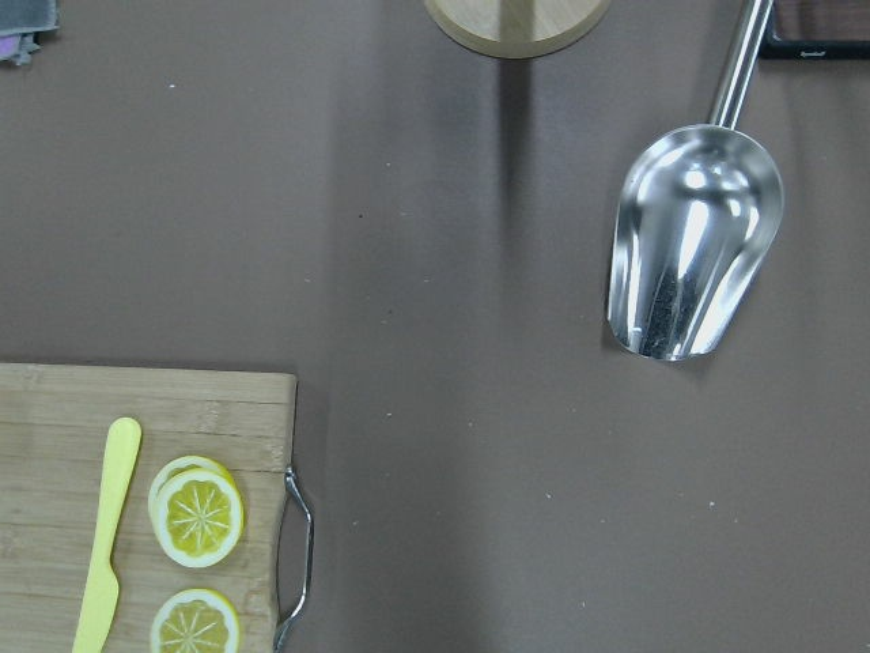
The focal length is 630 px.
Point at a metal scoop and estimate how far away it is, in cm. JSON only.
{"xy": [699, 216], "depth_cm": 39.9}
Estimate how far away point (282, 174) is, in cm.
46.4
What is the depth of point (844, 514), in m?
0.39
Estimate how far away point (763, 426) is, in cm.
40.6
